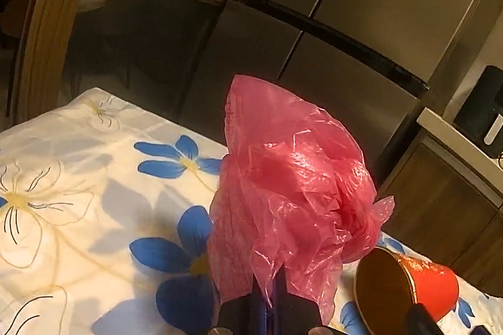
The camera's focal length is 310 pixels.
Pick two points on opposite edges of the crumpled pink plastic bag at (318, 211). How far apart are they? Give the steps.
Physical span ≈ 8.1 cm
Edge pixels: (213, 196), (385, 221)
Apparent span = √((385 − 213)² + (221 − 196)²) = 174 px
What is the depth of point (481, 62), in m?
1.020
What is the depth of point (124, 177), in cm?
23.3
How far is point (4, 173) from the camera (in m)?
0.169
